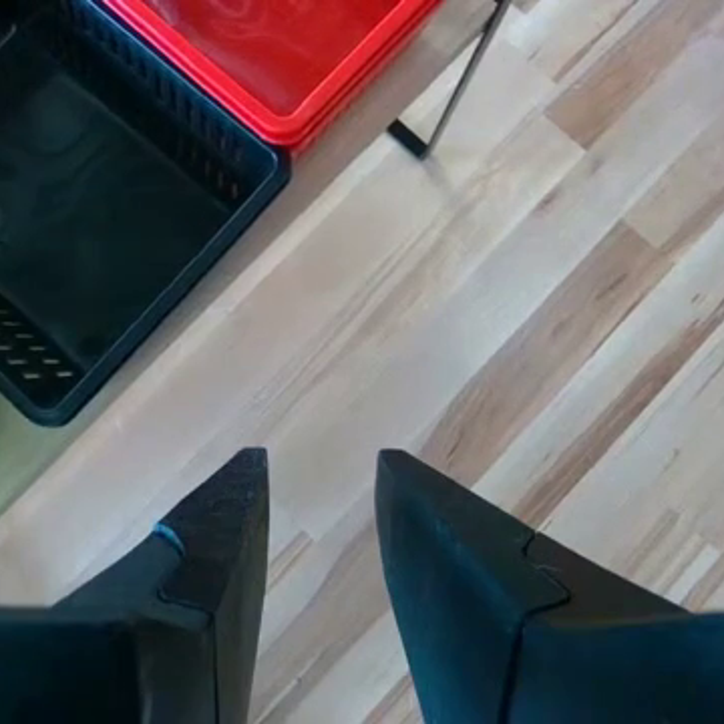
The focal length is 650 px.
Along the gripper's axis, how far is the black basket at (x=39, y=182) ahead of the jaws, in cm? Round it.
18
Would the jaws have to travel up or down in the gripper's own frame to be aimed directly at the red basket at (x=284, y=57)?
up
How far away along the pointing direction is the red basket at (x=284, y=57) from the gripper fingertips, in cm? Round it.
19
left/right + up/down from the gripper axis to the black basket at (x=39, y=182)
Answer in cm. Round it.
11 to the left, then 4 up
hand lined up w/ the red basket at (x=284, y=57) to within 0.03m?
no
